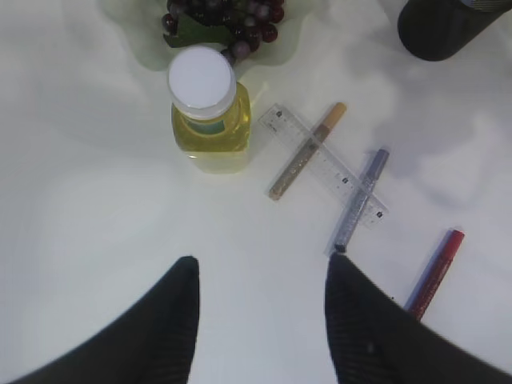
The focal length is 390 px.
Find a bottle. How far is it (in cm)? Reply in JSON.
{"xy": [210, 103], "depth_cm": 23.0}
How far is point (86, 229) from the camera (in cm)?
41.5
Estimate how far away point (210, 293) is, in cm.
41.1
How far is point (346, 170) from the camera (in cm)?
43.1
